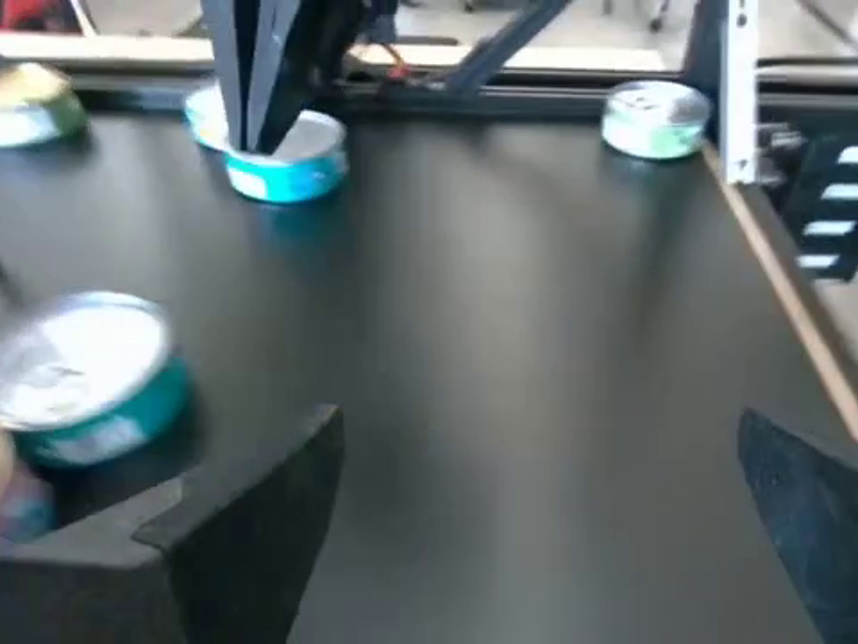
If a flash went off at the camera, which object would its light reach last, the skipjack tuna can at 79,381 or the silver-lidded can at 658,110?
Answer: The silver-lidded can
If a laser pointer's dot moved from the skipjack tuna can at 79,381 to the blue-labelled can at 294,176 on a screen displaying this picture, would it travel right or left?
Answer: Right
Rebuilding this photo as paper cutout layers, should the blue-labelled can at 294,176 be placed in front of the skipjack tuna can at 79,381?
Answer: No
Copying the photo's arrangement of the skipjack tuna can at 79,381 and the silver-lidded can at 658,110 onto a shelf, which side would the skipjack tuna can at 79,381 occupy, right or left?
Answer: Left
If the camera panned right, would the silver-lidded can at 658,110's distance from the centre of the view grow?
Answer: No
